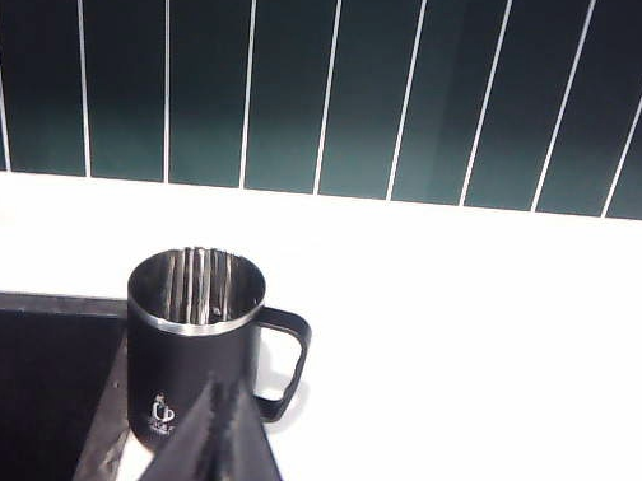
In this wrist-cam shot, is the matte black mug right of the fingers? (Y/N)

N.

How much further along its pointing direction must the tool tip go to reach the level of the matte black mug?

22.8 cm.

